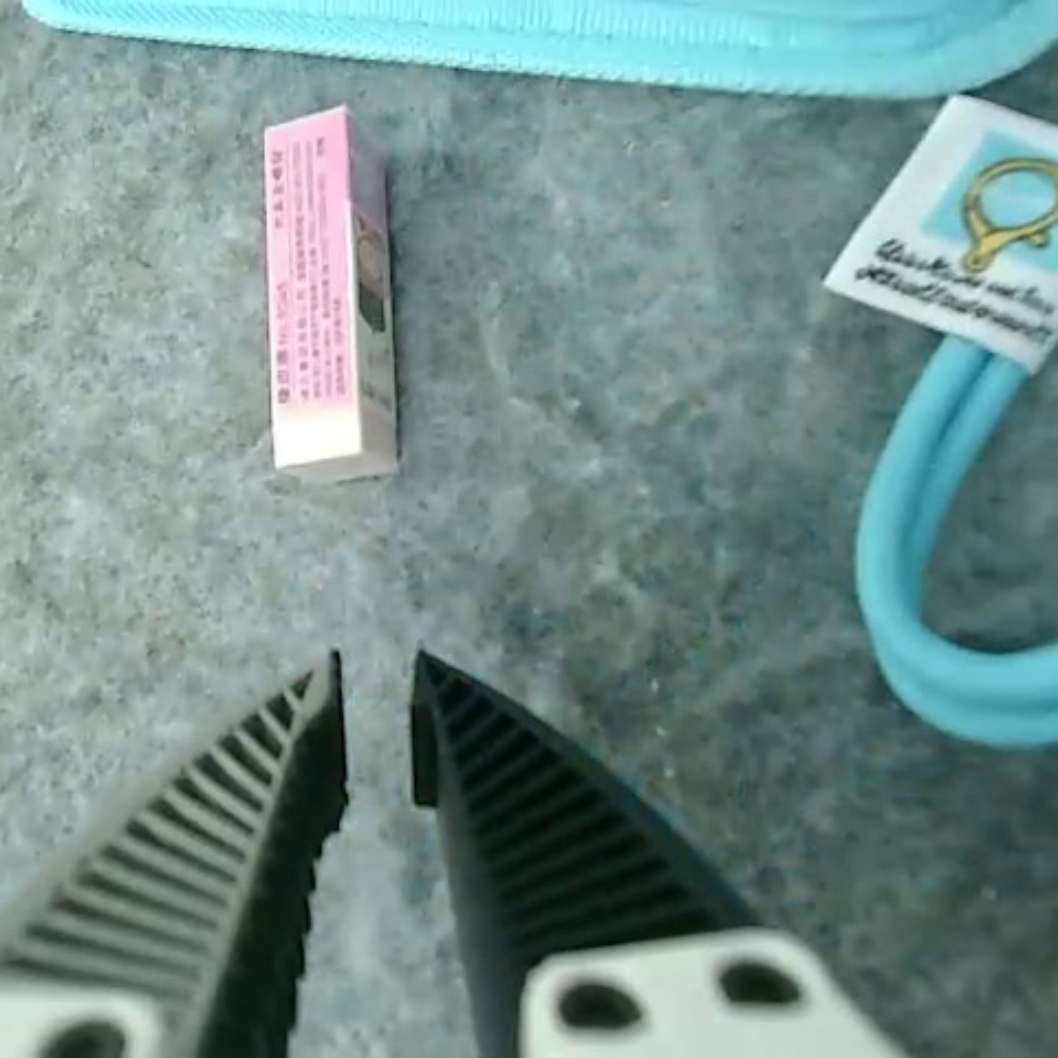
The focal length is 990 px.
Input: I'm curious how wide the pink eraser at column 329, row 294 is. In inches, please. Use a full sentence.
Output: To fit around the pink eraser at column 329, row 294, the fingers should spread 0.8 inches.
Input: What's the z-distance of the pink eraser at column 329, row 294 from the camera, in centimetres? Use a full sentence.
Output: The pink eraser at column 329, row 294 lies at roughly 15.0 centimetres from the camera.
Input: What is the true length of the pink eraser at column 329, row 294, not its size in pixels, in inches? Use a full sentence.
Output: The span of the pink eraser at column 329, row 294 along its longest direction is 2.2 inches.
